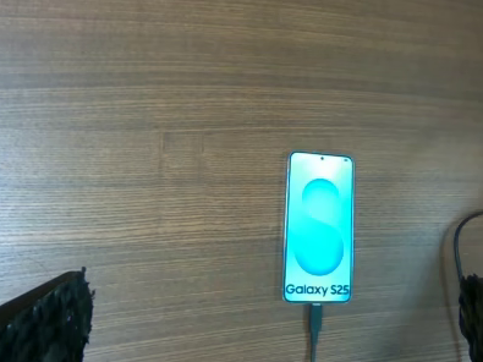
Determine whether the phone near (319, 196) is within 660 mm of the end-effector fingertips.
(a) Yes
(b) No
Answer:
(a)
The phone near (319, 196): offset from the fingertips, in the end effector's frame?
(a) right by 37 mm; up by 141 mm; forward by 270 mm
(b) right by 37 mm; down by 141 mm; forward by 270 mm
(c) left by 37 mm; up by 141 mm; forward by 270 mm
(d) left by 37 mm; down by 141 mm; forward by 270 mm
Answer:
(b)
